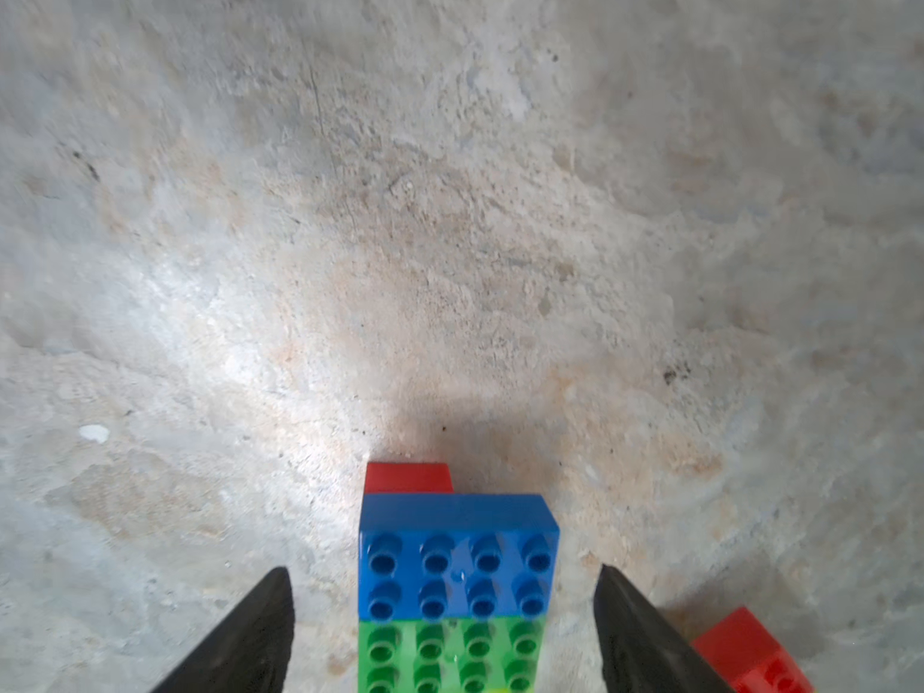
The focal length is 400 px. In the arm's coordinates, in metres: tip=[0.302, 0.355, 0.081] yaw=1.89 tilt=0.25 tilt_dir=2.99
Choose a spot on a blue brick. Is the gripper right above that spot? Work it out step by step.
Blue brick: at (455, 559)
Going straight down, the gripper lands at: (428, 492)
Gap right in the image ≈ 0.008 m
Gap up in the image ≈ -0.015 m
Image right, in the arm's axes = (cos(yaw), sin(yaw)) = (cos(1.89), sin(1.89)) = (-0.314, 0.949)
Image up, in the arm's axes = (-sin(yaw), cos(yaw)) = (-0.949, -0.314)
Move = gap right · image right + gap up · image up = 0.008 · (-0.314, 0.949) + (-0.015) · (-0.949, -0.314) = (0.012, 0.012) m
Target = tip + move = (0.302, 0.355) + (0.012, 0.012) = (0.314, 0.367) m
Distance to move = √(0.012² + 0.012²) = 0.017 m
Lined up (within 0.02 m)? 0.017 < 0.02, so yes
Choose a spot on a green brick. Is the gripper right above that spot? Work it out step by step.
Green brick: at (453, 656)
Going straight down, the gripper lands at: (428, 492)
Gap right in the image ≈ 0.008 m
Gap up in the image ≈ -0.051 m
Image right, in the arm's axes = (cos(yaw), sin(yaw)) = (cos(1.89), sin(1.89)) = (-0.314, 0.949)
Image up, in the arm's axes = (-sin(yaw), cos(yaw)) = (-0.949, -0.314)
Move = gap right · image right + gap up · image up = 0.008 · (-0.314, 0.949) + (-0.051) · (-0.949, -0.314) = (0.046, 0.024) m
Target = tip + move = (0.302, 0.355) + (0.046, 0.024) = (0.348, 0.379) m
Distance to move = √(0.046² + 0.024²) = 0.052 m
Lined up (within 0.02 m)? 0.052 ≥ 0.02, so no
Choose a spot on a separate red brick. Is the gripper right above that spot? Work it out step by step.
Separate red brick: at (751, 652)
Going straight down, the gripper lands at: (428, 492)
Gap right in the image ≈ 0.126 m
Gap up in the image ≈ -0.069 m
Image right, in the arm's axes = (cos(yaw), sin(yaw)) = (cos(1.89), sin(1.89)) = (-0.314, 0.949)
Image up, in the arm's axes = (-sin(yaw), cos(yaw)) = (-0.949, -0.314)
Move = gap right · image right + gap up · image up = 0.126 · (-0.314, 0.949) + (-0.069) · (-0.949, -0.314) = (0.026, 0.141) m
Target = tip + move = (0.302, 0.355) + (0.026, 0.141) = (0.328, 0.496) m
Distance to move = √(0.026² + 0.141²) = 0.143 m
Lined up (within 0.02 m)? 0.143 ≥ 0.02, so no
